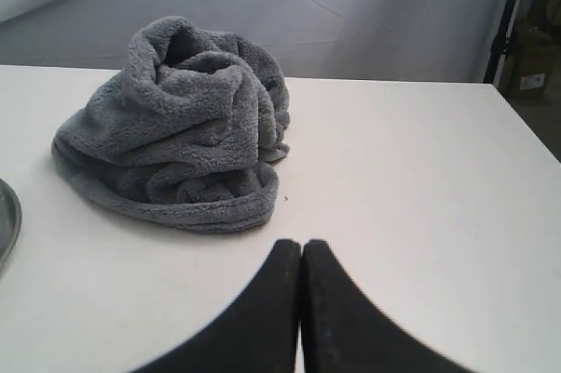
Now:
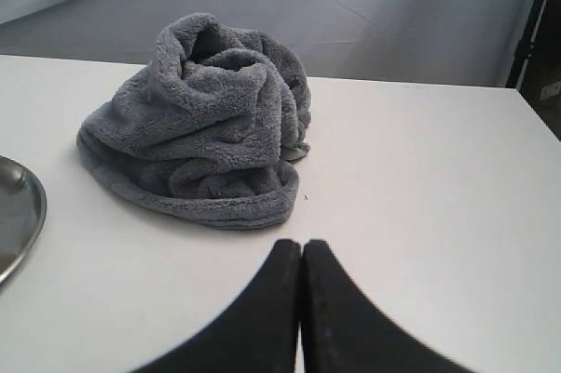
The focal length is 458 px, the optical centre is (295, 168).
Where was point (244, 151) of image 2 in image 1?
[222, 153]
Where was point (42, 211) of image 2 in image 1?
[17, 221]
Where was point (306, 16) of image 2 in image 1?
[284, 16]
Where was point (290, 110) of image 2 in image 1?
[267, 111]
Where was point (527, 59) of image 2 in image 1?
[504, 54]
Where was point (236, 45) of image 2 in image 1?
[210, 47]
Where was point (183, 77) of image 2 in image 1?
[157, 81]
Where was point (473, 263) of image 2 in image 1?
[452, 257]
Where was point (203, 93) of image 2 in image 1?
[178, 97]
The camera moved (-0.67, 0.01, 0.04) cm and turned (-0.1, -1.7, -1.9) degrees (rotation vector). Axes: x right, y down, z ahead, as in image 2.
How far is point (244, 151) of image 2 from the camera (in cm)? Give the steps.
In image 1: (222, 153)
Lens distortion: small
With the camera's turn undone = (222, 153) rotated by (0.1, 1.7, 1.9) degrees = (236, 150)
Parallax in x = 236 - 244 = -8 px, too small to triangulate
Depth ~ 38.3 cm
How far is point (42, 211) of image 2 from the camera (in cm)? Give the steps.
In image 1: (17, 221)
Lens distortion: small
With the camera's turn undone = (17, 221) rotated by (0.1, 1.7, 1.9) degrees = (34, 210)
Parallax in x = 34 - 42 = -8 px, too small to triangulate
Depth ~ 37.6 cm
